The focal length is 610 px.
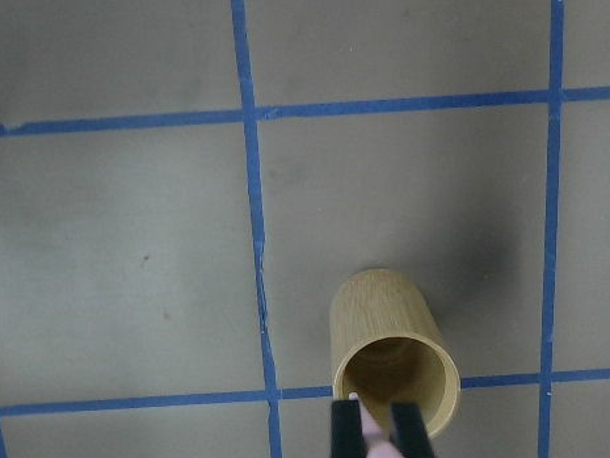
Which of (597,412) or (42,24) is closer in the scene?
(42,24)

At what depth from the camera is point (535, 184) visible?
1.568ft

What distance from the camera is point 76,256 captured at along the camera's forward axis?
0.51 meters

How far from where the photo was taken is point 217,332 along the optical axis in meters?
0.52

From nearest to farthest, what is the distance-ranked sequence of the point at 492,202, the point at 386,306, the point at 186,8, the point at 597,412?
the point at 386,306
the point at 186,8
the point at 492,202
the point at 597,412

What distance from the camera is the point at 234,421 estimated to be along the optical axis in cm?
53.9

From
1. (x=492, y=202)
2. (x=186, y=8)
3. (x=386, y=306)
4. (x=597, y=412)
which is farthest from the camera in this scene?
(x=597, y=412)

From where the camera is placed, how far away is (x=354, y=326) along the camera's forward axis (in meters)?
0.41

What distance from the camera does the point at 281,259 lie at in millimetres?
500

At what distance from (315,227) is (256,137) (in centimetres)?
8.6

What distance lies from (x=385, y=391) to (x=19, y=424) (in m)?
0.33

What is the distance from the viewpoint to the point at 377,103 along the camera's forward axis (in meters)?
0.47

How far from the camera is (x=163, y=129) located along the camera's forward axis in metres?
0.48

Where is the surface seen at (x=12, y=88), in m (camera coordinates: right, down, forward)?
(-0.223, -0.107, 0.472)

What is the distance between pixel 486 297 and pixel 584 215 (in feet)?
0.34

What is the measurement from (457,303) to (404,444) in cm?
38.6

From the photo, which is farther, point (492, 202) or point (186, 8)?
point (492, 202)

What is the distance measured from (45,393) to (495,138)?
434mm

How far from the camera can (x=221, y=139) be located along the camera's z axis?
0.48 m

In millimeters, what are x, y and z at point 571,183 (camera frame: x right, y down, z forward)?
(212, -37, 477)

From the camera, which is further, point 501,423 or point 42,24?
point 501,423

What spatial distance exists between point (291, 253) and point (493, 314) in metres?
0.18

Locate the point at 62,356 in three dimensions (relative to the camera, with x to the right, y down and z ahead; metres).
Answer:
(-0.206, 0.108, 0.528)
